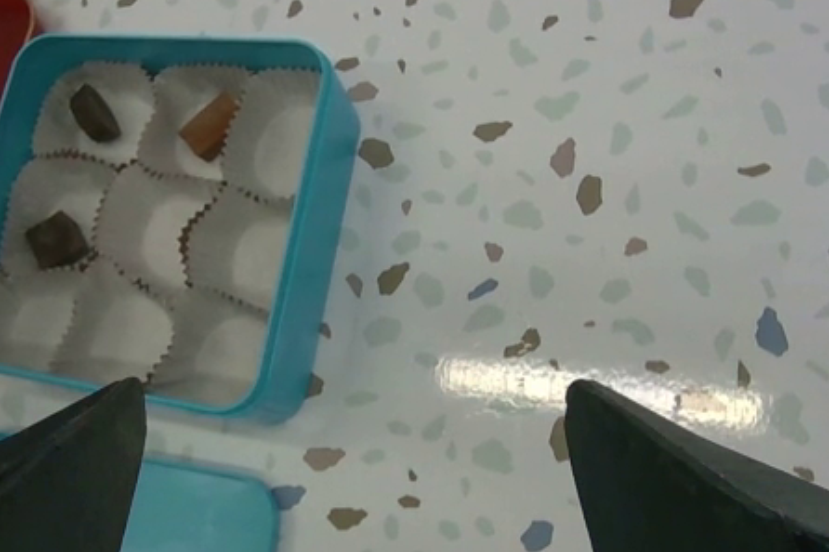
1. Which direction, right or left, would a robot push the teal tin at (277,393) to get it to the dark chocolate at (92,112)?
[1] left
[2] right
[1] left
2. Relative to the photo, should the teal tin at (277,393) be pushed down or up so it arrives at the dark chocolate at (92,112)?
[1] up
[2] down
[1] up
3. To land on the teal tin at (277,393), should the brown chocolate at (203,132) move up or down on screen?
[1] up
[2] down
[2] down
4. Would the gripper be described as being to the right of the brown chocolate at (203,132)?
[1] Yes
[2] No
[1] Yes
